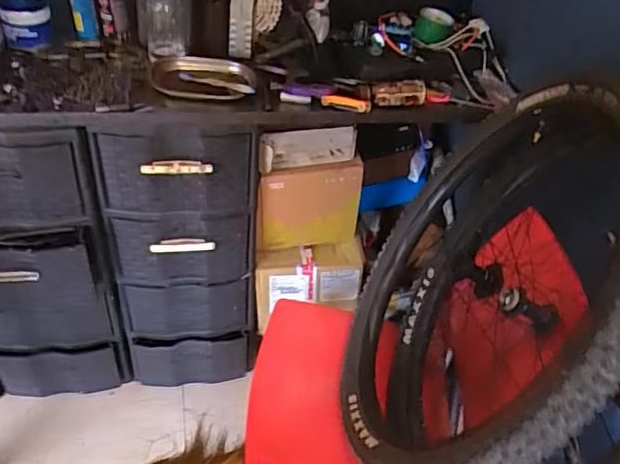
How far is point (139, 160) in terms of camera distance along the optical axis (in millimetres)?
1116

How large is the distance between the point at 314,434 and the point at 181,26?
86.9 centimetres

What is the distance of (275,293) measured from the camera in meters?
1.426

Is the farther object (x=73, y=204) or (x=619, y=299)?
(x=73, y=204)

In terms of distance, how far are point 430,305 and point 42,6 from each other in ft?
3.301

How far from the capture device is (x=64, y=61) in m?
1.196

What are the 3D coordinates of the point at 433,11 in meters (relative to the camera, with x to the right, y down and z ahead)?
(0.277, -0.495, 1.290)

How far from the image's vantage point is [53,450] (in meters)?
1.384

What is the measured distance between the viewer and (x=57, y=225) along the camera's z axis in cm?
115.3

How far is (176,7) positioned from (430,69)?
532mm

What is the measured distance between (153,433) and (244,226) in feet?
2.081

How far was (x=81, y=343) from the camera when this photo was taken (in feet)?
4.558

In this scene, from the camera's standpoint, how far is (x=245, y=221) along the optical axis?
1234 mm

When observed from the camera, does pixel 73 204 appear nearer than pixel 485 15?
Yes

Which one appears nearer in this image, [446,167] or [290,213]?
[446,167]

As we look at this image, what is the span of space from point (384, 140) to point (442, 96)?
0.251 metres

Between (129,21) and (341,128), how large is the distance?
496 millimetres

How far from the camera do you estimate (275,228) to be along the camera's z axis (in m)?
1.380

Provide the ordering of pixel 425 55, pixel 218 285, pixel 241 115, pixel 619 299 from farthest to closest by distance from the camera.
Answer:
pixel 218 285 → pixel 425 55 → pixel 241 115 → pixel 619 299

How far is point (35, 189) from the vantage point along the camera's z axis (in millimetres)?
1093

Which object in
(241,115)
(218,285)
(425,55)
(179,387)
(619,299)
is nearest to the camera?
(619,299)

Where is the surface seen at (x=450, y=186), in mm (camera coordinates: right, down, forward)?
(292, -94, 1178)

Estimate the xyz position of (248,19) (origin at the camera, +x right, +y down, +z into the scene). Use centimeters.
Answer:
(-13.0, -45.4, 122.9)
